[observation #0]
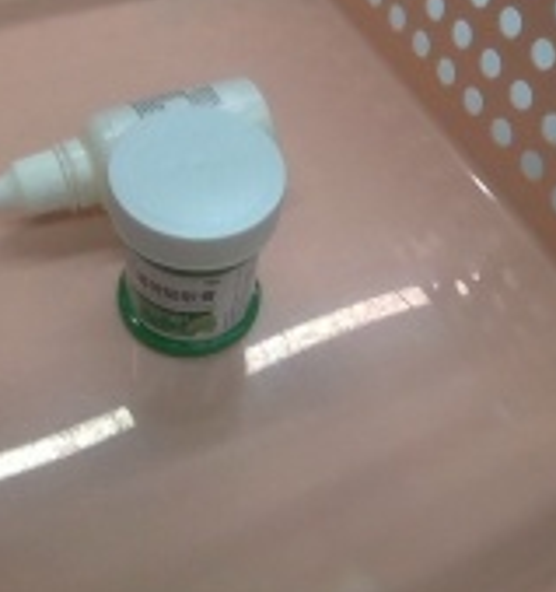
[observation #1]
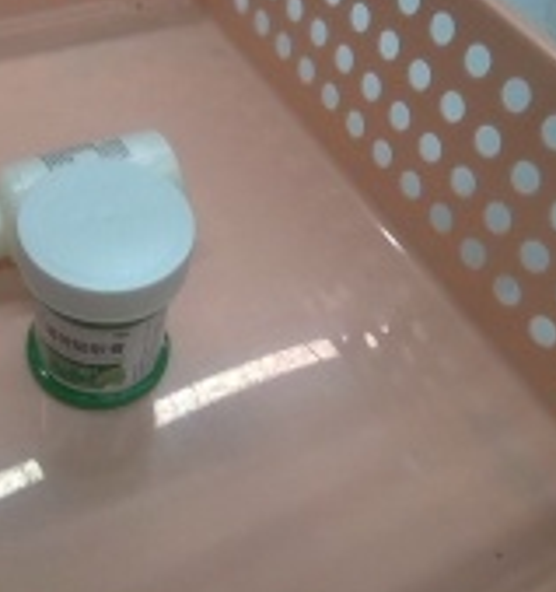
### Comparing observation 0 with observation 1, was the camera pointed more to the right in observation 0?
no

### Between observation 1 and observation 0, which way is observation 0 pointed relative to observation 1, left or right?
left

